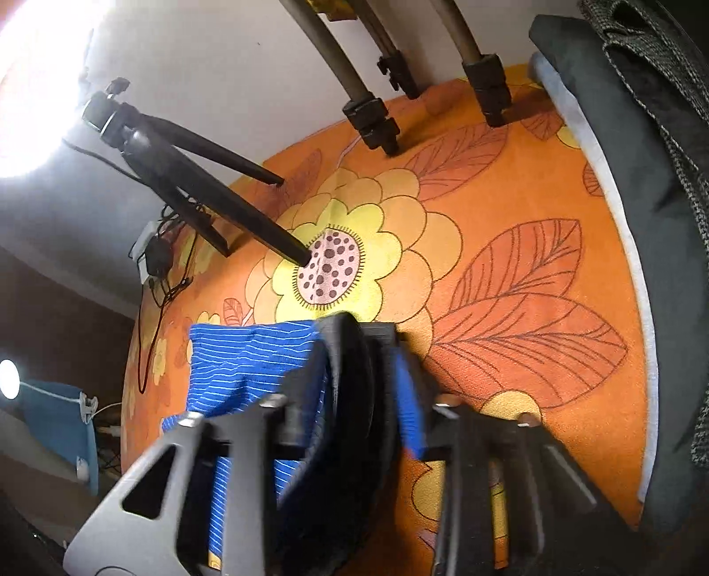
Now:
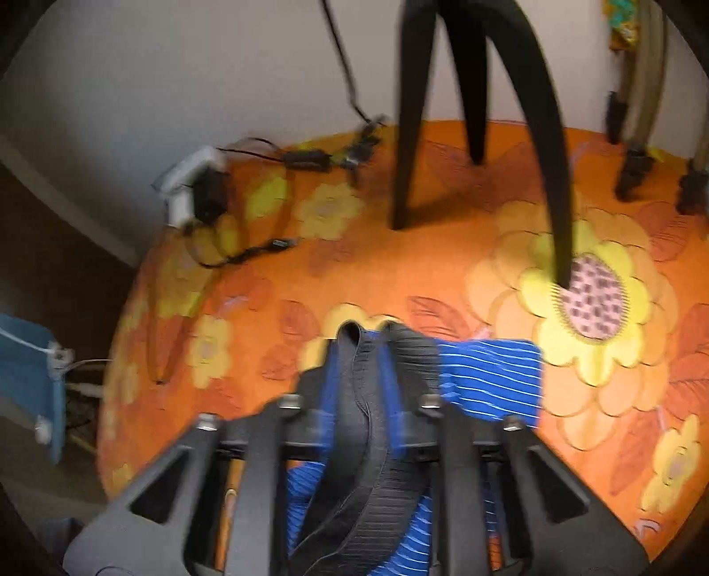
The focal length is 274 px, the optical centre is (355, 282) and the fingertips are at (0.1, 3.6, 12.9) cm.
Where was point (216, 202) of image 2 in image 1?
[161, 261]
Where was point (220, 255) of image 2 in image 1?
[164, 297]
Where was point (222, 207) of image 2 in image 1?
[167, 262]
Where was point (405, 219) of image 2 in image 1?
[226, 248]
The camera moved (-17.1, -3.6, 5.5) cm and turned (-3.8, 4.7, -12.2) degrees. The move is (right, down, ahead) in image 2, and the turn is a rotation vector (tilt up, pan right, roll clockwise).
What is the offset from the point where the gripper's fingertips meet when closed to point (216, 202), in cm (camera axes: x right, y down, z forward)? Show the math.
Same point in image 1: (161, 261)
Lens distortion: too large to triangulate
Depth by eye: about 28.5 cm
Right of the camera: about -16.5 cm
Down from the camera: about -9.5 cm
Offset = (right, down, depth) - fingertips = (-16.5, -9.5, 28.5) - (0.1, 3.6, 12.9) = (-16.6, -13.1, 15.6) cm
Is that point where the fingertips would close? no
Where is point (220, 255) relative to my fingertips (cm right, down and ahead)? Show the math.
Same point in image 1: (164, 297)
Lens distortion: too large to triangulate
Depth by eye: about 26.6 cm
Right of the camera: about -14.3 cm
Down from the camera: about -2.9 cm
Offset = (right, down, depth) - fingertips = (-14.3, -2.9, 26.6) - (0.1, 3.6, 12.9) = (-14.4, -6.5, 13.7) cm
Is that point where the fingertips would close? no
